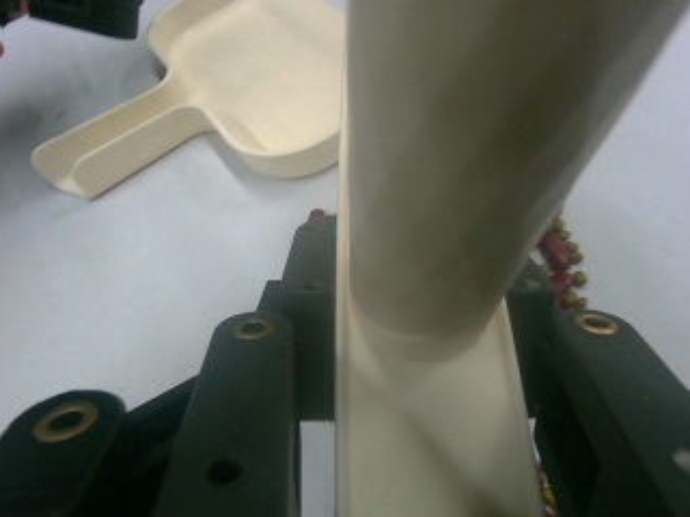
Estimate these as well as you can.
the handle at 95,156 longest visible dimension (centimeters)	8
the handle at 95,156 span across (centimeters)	3
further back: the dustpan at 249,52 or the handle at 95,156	dustpan
